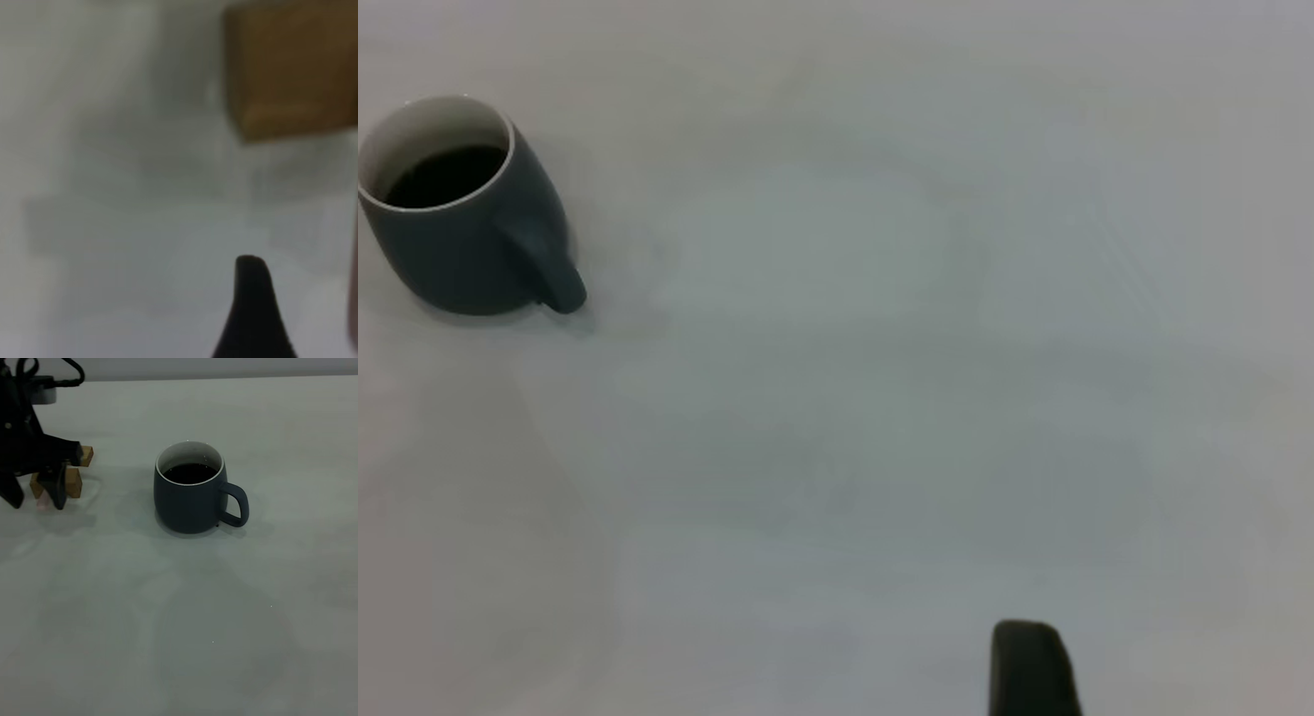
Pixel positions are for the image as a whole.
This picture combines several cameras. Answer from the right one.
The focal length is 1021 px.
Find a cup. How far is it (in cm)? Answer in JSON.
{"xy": [452, 235], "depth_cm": 52.9}
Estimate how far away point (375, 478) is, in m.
0.53
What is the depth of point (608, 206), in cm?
62.3
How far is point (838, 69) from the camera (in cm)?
68.6
